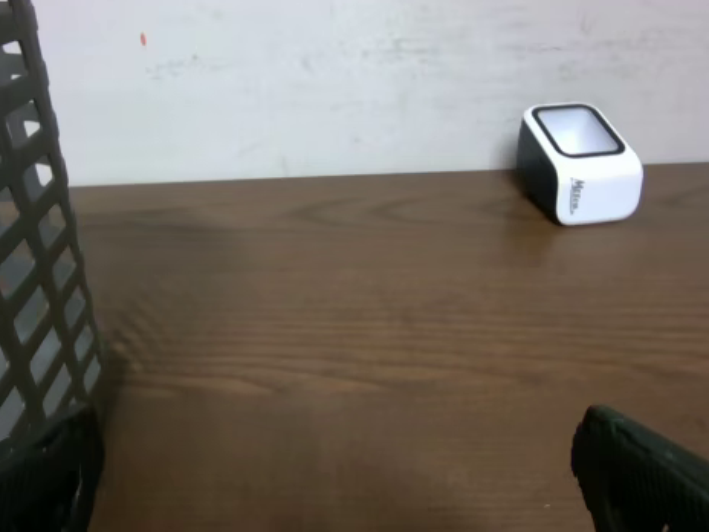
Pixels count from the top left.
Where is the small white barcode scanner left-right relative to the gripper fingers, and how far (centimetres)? Right 22.5 cm
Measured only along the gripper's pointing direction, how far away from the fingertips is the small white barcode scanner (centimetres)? 37.5 cm
